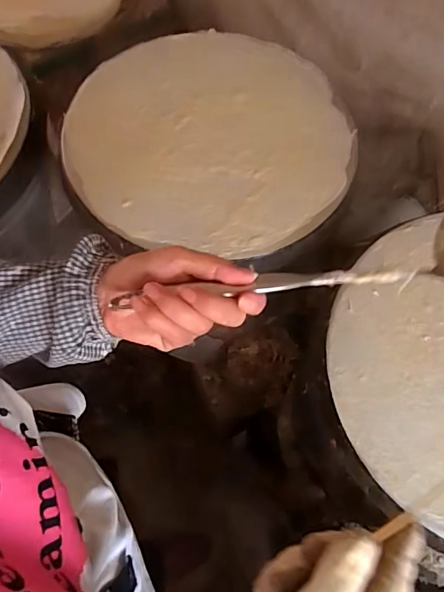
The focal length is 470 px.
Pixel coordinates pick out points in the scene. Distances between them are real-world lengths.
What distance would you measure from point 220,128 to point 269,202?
131 millimetres

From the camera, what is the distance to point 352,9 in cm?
81.0

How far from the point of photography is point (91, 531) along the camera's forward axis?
42.0cm

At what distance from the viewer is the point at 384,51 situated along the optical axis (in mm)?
813

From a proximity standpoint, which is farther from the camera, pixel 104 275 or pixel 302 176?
pixel 302 176

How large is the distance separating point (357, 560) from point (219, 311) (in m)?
0.179

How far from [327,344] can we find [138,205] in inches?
11.31

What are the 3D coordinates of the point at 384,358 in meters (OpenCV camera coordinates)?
(0.182, 0.070, 0.521)

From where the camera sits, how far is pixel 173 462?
1289 mm

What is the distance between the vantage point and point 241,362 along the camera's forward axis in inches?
34.91

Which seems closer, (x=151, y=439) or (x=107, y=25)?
(x=107, y=25)

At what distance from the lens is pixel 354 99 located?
0.933m

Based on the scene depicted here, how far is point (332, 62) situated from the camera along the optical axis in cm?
93.3

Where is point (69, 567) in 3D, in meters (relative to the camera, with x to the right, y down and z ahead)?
(-0.109, 0.194, 0.329)

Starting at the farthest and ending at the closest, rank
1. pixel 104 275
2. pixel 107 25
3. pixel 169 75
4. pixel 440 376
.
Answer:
pixel 107 25, pixel 169 75, pixel 440 376, pixel 104 275

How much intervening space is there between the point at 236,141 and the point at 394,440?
16.47 inches

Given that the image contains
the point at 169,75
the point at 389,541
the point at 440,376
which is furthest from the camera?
the point at 169,75

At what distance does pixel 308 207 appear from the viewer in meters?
0.599

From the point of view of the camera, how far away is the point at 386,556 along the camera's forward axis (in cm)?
29.3

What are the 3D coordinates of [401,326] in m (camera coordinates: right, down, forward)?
(0.205, 0.035, 0.534)

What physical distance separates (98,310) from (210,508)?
1018mm

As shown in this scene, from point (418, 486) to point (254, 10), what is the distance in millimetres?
953

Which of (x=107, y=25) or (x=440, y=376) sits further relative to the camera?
(x=107, y=25)
